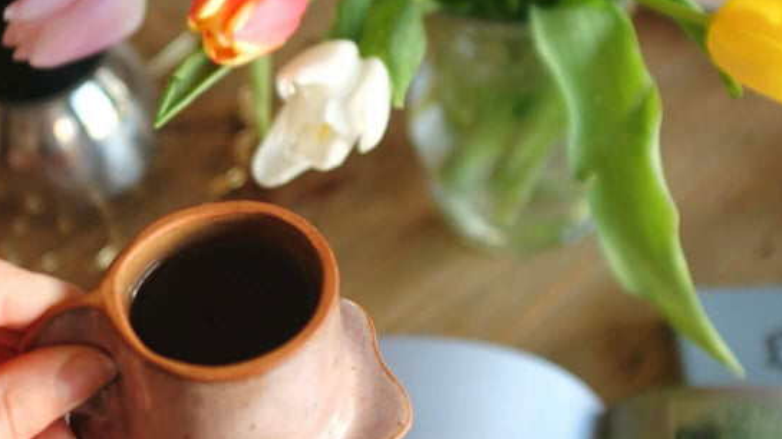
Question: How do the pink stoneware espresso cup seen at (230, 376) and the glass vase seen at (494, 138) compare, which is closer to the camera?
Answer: the pink stoneware espresso cup

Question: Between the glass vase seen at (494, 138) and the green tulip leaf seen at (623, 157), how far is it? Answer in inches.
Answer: 4.5 in

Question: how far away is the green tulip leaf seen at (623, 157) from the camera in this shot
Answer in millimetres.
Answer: 586 mm

